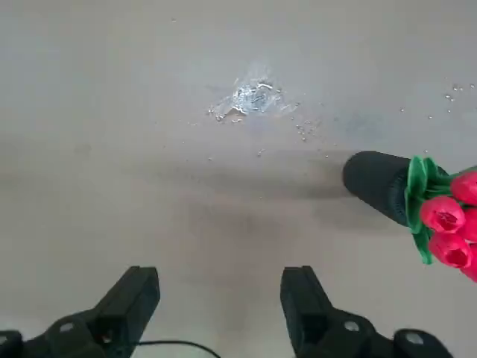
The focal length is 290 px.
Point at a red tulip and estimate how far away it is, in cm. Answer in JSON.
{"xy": [441, 212], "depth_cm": 26.6}
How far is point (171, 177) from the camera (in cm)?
58.5
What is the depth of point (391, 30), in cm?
53.2
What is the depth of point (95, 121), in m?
0.56
